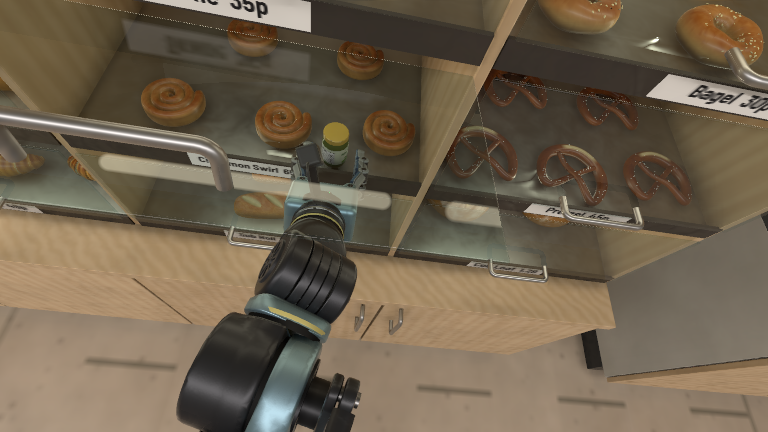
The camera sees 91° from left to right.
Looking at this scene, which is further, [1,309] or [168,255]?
[1,309]

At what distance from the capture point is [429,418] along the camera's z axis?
4.740 feet

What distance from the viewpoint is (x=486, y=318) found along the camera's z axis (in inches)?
40.11

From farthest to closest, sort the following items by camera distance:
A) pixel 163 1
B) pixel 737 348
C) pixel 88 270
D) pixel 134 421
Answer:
pixel 134 421 → pixel 737 348 → pixel 88 270 → pixel 163 1

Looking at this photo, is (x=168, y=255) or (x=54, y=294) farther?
(x=54, y=294)

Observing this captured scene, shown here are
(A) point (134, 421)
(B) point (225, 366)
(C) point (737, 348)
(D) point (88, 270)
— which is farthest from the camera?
(A) point (134, 421)

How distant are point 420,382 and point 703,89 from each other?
1.346 meters

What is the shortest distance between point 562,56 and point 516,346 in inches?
45.40

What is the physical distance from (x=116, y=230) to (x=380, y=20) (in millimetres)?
814

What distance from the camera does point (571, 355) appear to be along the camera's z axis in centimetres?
165.3

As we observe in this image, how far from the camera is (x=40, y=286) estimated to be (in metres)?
1.018

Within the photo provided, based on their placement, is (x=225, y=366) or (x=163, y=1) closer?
(x=225, y=366)

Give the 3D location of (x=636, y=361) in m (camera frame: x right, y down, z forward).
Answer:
(0.922, 0.531, 1.388)

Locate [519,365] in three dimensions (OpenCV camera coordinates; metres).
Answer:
(0.569, 0.627, 1.595)

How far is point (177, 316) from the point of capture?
1.252 m

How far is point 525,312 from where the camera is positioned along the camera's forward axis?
954mm

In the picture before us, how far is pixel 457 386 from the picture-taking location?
1.515m

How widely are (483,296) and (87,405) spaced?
136.7 centimetres

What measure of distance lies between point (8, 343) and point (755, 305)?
92.28 inches

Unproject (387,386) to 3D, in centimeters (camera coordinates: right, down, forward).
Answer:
(1.4, 66.0, 147.1)

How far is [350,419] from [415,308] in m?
0.688

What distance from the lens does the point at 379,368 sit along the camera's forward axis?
4.908 ft

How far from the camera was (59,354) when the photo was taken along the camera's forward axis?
1.337 meters
